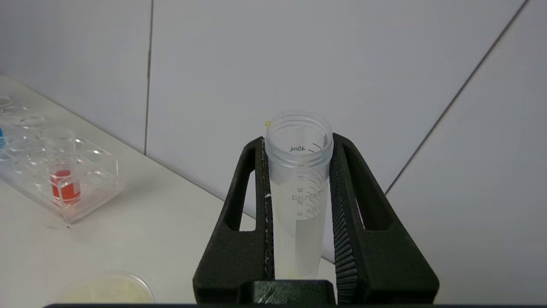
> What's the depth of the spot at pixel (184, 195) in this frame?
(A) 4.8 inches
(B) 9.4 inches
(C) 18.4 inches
C
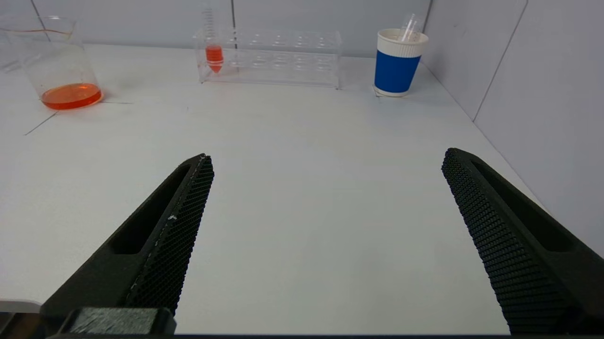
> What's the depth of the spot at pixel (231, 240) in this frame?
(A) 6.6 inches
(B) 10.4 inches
B
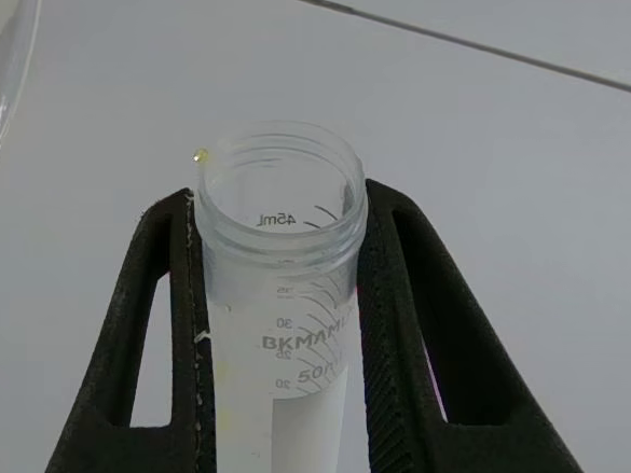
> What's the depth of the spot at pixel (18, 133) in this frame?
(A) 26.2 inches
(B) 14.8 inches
B
